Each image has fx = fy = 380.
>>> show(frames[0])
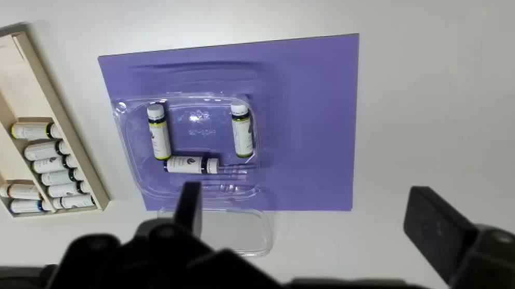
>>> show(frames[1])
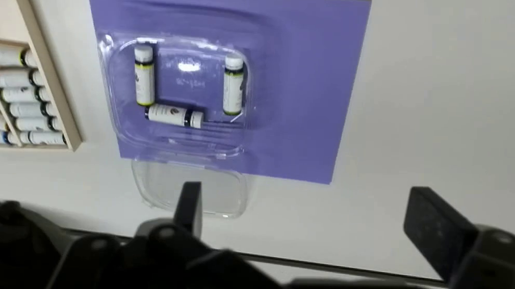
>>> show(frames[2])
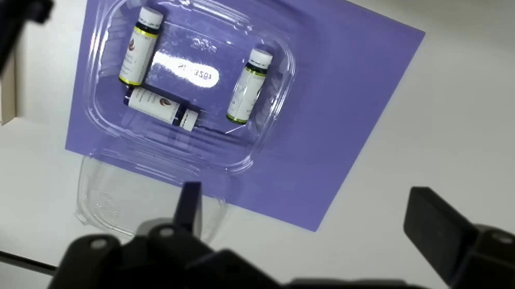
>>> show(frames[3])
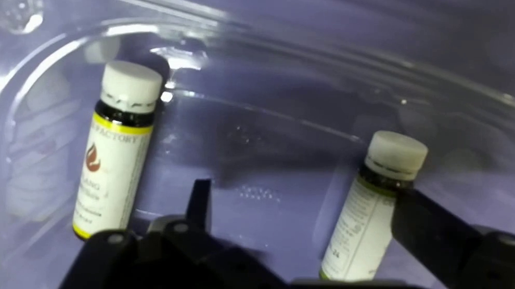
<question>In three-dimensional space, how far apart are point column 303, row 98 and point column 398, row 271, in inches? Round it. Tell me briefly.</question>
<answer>approx 4 in</answer>
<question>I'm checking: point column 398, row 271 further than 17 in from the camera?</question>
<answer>no</answer>
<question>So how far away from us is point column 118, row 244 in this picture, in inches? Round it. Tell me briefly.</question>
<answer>Around 4 in.</answer>
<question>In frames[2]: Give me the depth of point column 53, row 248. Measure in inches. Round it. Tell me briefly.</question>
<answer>20 in from the camera.</answer>
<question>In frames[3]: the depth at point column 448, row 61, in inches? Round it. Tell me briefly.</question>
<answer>7 in, roughly.</answer>
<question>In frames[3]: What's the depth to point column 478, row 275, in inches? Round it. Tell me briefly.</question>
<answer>Estimated at 4 in.</answer>
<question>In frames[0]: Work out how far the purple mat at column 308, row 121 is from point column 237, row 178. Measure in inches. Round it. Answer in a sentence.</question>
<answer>It comes to 5 in.</answer>
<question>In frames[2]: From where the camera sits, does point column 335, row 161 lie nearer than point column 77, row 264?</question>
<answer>no</answer>
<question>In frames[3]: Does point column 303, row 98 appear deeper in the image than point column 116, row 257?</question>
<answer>yes</answer>
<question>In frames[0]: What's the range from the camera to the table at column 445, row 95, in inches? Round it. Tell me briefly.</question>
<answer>Estimated at 19 in.</answer>
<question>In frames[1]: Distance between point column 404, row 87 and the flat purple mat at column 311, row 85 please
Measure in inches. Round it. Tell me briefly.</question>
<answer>Somewhere around 4 in.</answer>
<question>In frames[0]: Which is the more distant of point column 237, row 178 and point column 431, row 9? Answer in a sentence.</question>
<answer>It's point column 237, row 178.</answer>
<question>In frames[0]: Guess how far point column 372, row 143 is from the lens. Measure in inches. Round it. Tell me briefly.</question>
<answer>Roughly 21 in from the viewpoint.</answer>
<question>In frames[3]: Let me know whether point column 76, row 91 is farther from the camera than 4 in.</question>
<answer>yes</answer>
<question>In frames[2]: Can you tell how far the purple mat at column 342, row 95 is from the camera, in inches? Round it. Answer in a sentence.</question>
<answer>The depth is 17 in.</answer>
